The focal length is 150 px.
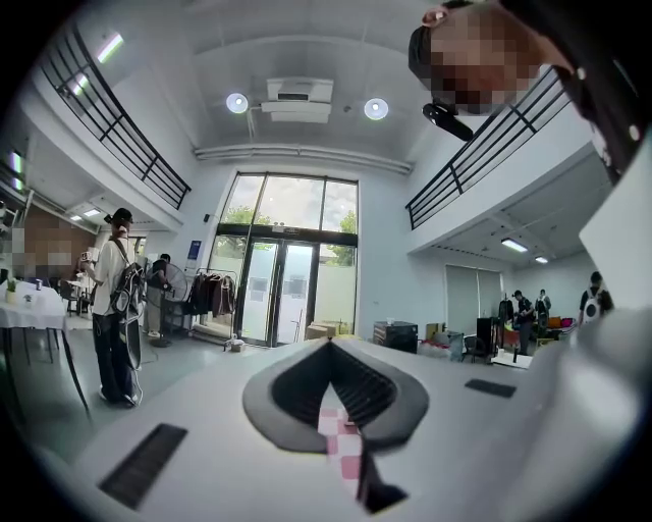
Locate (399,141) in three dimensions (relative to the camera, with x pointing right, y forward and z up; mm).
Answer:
(2166, 3579, 3547)

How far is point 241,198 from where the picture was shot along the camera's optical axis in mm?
3695

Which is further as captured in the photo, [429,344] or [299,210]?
[299,210]

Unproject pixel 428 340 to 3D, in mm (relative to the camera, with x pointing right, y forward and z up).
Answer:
(2321, 2888, -1790)

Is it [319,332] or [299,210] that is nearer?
[319,332]

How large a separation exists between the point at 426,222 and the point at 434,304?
1.934 meters

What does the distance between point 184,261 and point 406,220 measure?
18.140 ft

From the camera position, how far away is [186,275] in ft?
9.143

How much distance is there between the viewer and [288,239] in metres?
3.441

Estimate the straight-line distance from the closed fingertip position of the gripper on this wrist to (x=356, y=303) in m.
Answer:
3.260

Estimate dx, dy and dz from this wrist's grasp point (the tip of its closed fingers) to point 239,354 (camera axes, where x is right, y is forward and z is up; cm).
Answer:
(-159.8, 224.5, -166.0)

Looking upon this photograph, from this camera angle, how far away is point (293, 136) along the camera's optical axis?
12.271 ft

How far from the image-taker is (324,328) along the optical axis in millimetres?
2514

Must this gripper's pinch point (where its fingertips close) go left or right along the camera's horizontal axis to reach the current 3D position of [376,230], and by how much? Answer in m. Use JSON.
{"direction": "right", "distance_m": 1.171}

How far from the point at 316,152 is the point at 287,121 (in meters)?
1.393

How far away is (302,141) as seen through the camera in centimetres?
370.4

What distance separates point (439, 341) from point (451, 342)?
0.952 ft

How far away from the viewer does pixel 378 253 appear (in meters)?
3.346

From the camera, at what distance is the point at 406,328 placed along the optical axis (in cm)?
209.5

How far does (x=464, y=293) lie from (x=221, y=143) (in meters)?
8.393

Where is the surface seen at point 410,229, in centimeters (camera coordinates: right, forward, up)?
(210.5, 353.8, 79.4)

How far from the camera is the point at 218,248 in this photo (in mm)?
3325

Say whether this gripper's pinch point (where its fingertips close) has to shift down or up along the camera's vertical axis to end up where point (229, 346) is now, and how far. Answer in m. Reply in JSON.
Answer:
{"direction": "down", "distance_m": 1.617}

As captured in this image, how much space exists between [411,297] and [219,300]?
3.974m

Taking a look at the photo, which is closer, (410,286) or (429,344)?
(429,344)
